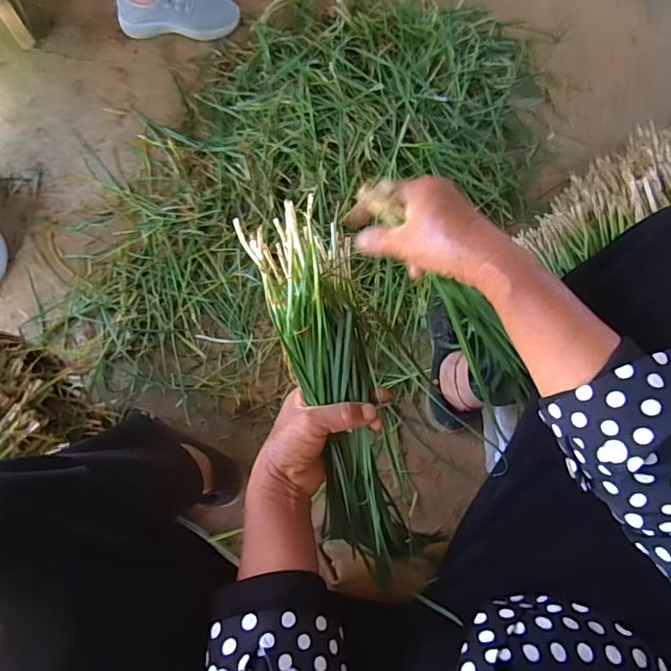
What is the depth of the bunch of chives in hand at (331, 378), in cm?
43.3
